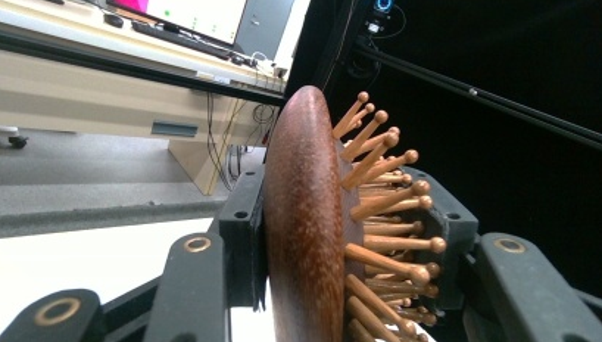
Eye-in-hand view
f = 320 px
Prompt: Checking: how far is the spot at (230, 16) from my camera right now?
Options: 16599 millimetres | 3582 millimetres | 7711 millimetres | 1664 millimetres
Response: 1664 millimetres

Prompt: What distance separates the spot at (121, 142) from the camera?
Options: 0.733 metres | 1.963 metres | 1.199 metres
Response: 1.963 metres

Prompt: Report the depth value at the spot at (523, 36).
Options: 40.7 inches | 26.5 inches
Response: 40.7 inches

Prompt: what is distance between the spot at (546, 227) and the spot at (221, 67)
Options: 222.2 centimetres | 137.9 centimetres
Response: 137.9 centimetres

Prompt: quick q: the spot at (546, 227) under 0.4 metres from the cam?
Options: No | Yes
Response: No

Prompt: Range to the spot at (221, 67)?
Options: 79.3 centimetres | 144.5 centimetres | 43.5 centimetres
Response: 144.5 centimetres

